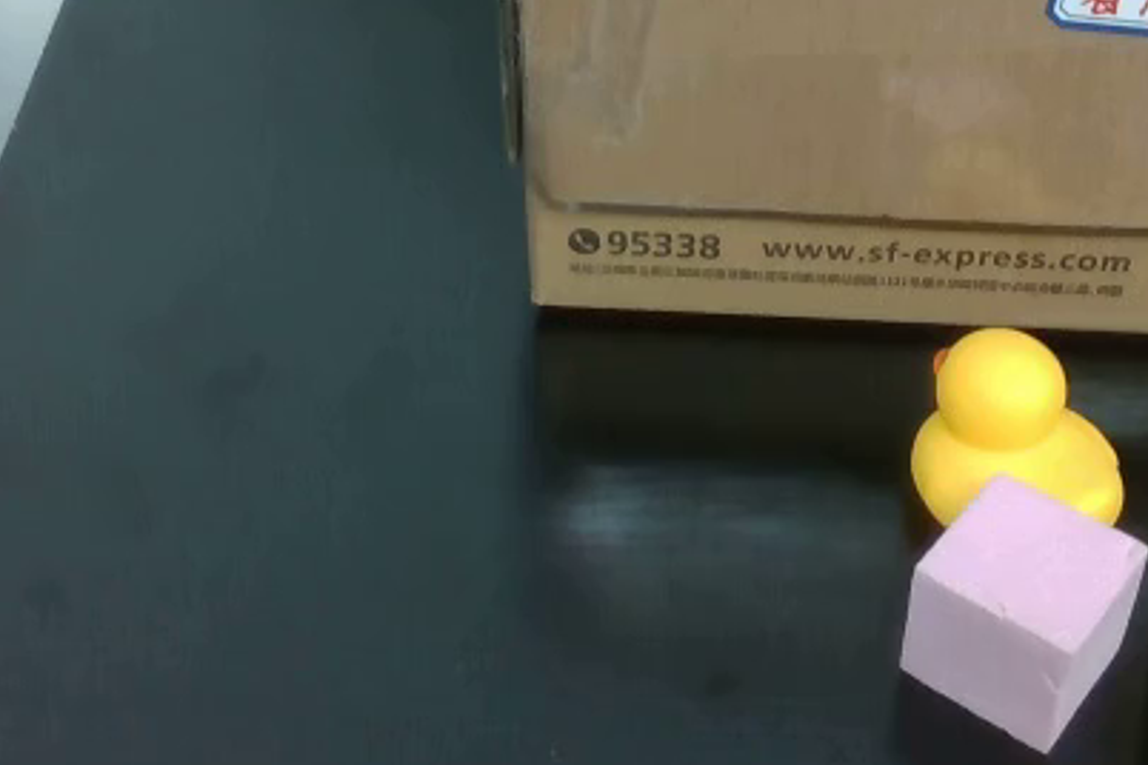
Prompt: If the items were listed from top to bottom as they appear in the image, would the lilac cube @ x=1023, y=589 come before the yellow rubber duck?
Response: no

Prompt: If the gripper ignored the item closer to the image's top edge, which of the yellow rubber duck or the lilac cube @ x=1023, y=589 would it pick?
Response: the lilac cube

Prompt: To find the yellow rubber duck in a copy of this photo flipped top-to-bottom, should you look on the right or left?
Response: right

Prompt: If a hook dragged the yellow rubber duck horizontally until it lined up with the picture's centre, would it move right or left?
Response: left

